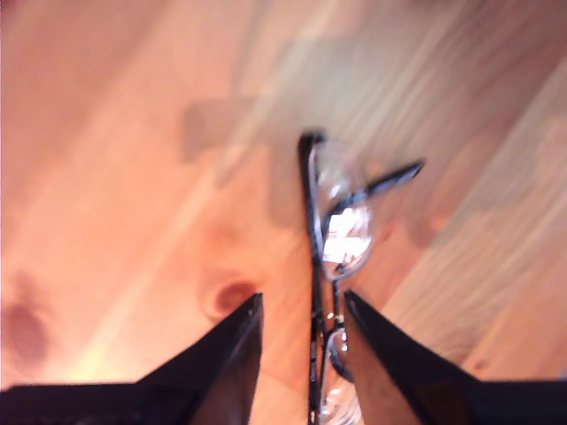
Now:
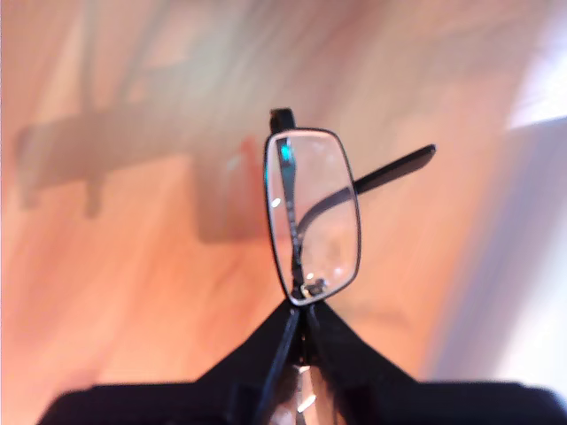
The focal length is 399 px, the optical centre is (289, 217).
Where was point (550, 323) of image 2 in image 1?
out of view
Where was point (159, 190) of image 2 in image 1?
[362, 135]
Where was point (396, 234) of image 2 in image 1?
out of view
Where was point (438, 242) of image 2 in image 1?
out of view
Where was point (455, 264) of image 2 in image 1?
out of view
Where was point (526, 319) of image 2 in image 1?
out of view
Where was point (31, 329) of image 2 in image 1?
[224, 225]
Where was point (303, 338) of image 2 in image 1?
on the gripper
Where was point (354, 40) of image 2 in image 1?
out of view
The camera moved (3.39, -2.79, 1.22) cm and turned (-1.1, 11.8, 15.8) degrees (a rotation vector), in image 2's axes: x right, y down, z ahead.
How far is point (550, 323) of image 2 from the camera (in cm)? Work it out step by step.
Match in image 1: out of view, so can't triangulate
Estimated depth ≈ 21.3 cm
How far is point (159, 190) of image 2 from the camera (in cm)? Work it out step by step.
Match in image 1: (362, 135)
Lens distortion: small
Corrected for the turn = (362, 135) rotated by (1.1, -11.8, -15.8) degrees = (254, 122)
Shift in x = 254 - 159 = 95 px
Pixels from centre = 254 - 289 = -35 px
Depth = (focal length * move right - pixels from centre * move ahead) / shift = (399 * 3.39 - (-35) * 1.22) / 95 = (1352.61 - (-42.7)) / 95 = 1395.31 / 95 = 14.7 cm
